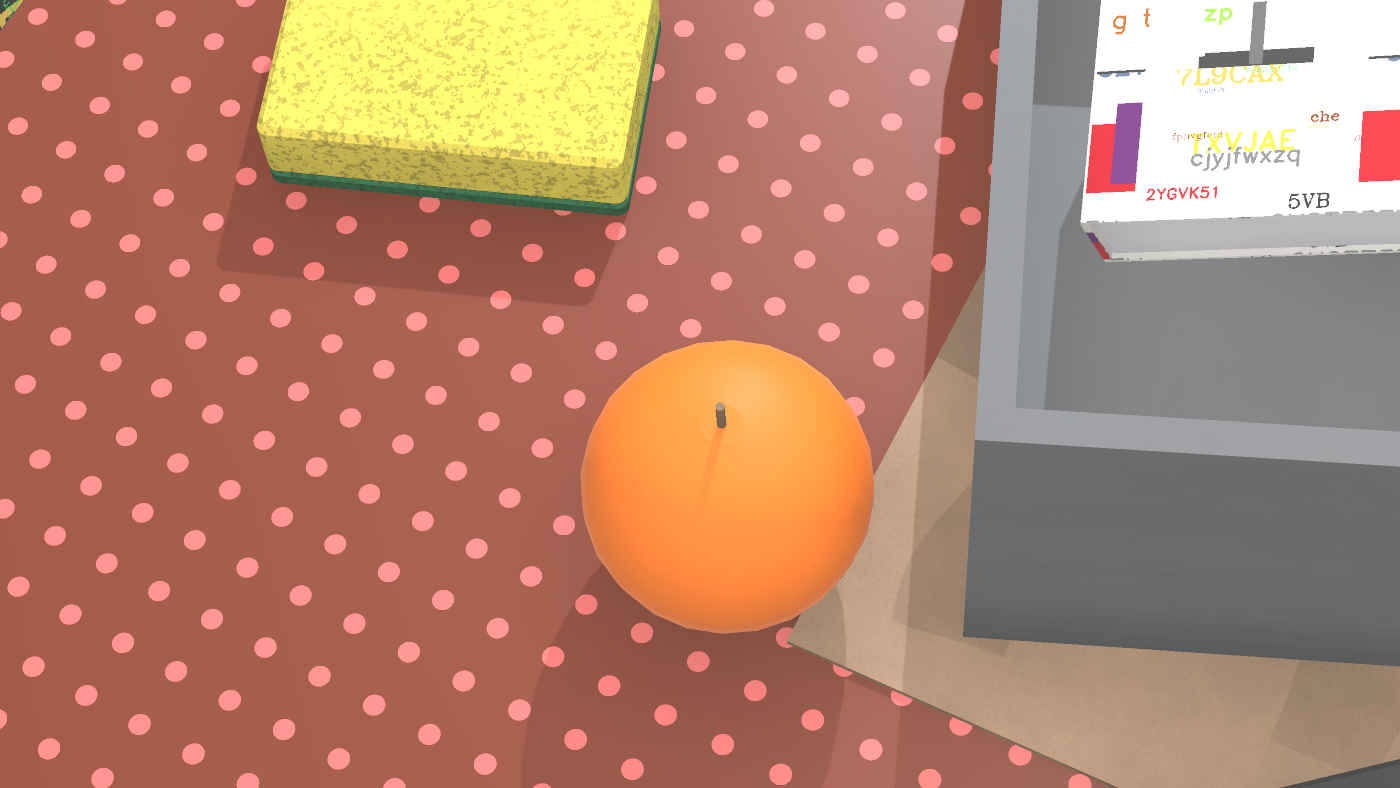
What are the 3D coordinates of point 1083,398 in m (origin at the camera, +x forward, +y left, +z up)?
(0.913, -0.109, -0.001)

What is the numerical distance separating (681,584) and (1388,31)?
23.0 cm

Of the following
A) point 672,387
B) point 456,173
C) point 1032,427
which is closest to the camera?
point 1032,427

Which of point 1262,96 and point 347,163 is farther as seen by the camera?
point 347,163

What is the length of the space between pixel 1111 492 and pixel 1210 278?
0.152 meters

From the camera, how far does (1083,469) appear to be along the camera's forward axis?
78.6 centimetres

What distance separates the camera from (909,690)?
0.877 meters

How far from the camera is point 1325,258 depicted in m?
0.931

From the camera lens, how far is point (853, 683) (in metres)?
0.881

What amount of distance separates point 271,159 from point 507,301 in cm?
8.3

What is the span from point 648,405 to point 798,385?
40 mm

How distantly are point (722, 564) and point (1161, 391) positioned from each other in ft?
0.509

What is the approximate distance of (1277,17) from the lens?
819 millimetres

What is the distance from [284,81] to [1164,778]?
0.327 m

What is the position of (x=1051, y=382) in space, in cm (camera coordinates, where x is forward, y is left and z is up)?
(91.6, -10.0, 0.3)

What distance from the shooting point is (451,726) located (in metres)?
0.881

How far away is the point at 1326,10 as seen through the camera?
81.5cm

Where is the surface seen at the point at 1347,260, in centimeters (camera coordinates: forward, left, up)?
(93.0, -18.8, 3.9)

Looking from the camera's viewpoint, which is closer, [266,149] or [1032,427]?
[1032,427]

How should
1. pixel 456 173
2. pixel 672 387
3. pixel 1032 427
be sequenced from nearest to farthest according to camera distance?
pixel 1032 427 < pixel 672 387 < pixel 456 173

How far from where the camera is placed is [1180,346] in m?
0.919

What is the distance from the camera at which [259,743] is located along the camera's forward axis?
88.1cm
